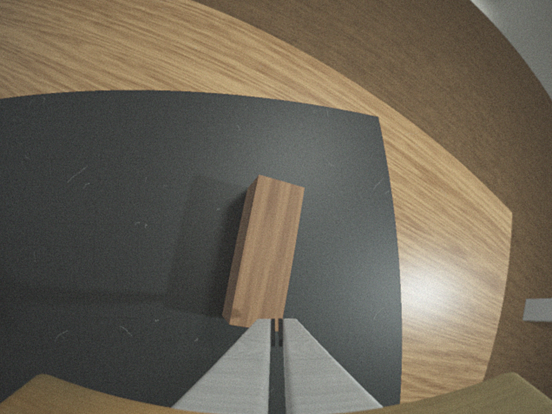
How far back from the lens is the block near (263, 253), in m? The estimated depth of the block near (263, 253) from the camera is 0.164m.
Now find how far the block near (263, 253) is from the spot at (69, 159). (in m) The spot at (69, 159) and the block near (263, 253) are 0.151m apart.
Need depth of the spot at (432, 342) from the camera. (in m) The spot at (432, 342) lies at roughly 0.230m from the camera.
Tell me how far into the scene the spot at (69, 159) sits, measured from the camera. (in m) Along the camera's viewing axis, the spot at (69, 159) is 0.164m out.
